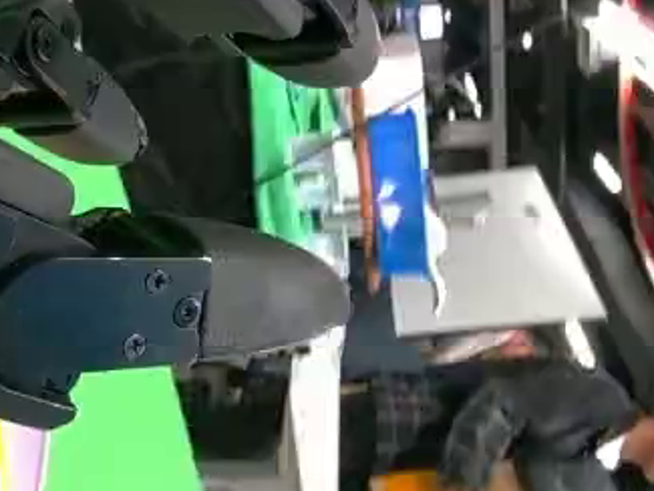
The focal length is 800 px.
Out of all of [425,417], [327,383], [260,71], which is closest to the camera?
[260,71]

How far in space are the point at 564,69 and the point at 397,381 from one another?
4386mm

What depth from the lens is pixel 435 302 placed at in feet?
4.028

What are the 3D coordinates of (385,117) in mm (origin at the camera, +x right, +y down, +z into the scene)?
(83, -187, 1158)

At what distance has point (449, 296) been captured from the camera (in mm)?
1499

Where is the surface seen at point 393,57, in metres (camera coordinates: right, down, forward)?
(0.184, -0.530, 2.221)

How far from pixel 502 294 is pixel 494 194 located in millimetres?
327

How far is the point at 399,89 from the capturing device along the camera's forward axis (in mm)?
2224

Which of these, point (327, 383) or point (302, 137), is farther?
point (327, 383)

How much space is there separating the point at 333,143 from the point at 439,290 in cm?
31.6

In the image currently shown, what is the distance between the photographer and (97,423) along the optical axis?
53.0cm

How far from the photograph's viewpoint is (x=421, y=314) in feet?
4.761

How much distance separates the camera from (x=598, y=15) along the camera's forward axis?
5.764 meters

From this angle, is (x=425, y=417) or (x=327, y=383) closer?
(x=327, y=383)

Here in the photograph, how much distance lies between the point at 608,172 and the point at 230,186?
17.684 feet

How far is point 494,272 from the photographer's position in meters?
1.542

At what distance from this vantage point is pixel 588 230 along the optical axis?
6036 mm

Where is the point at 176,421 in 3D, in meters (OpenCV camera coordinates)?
(-0.137, 0.159, 0.724)

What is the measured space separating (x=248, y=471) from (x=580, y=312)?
0.626 meters

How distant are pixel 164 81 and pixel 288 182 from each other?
20.7 cm

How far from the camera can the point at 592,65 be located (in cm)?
578.1

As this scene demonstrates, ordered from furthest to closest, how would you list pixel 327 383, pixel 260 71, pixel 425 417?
pixel 425 417
pixel 327 383
pixel 260 71
